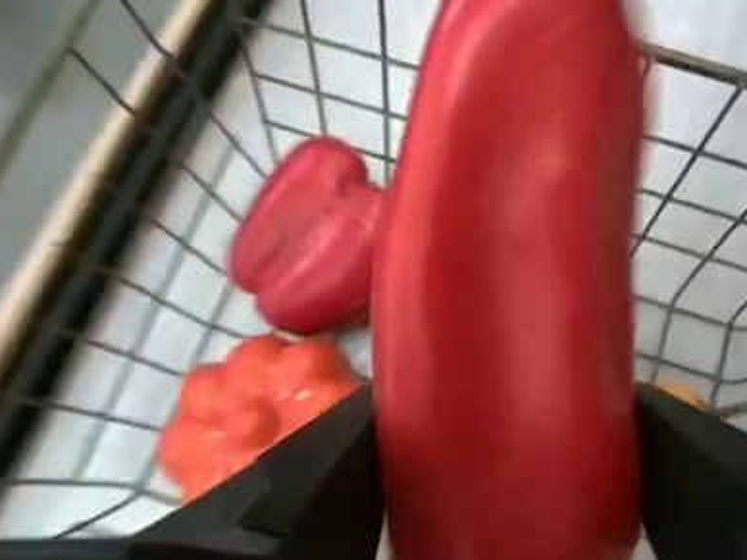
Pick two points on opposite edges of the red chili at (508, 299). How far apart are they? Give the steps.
Physical span ≈ 3.7 cm
Endpoints: (374, 297), (630, 302)
Apparent span = √((630 − 374)² + (302 − 297)²) = 256 px
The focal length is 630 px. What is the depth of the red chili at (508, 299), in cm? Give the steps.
Depth = focal length × physical span ÷ apparent span = 630 × 3.7 ÷ 256 = 9.1 cm
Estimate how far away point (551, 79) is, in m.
0.082
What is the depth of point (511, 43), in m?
0.082
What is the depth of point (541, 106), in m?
0.083
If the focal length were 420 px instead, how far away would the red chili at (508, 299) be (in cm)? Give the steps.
Depth = focal length × physical span ÷ apparent span = 420 × 3.7 ÷ 256 = 6.1 cm
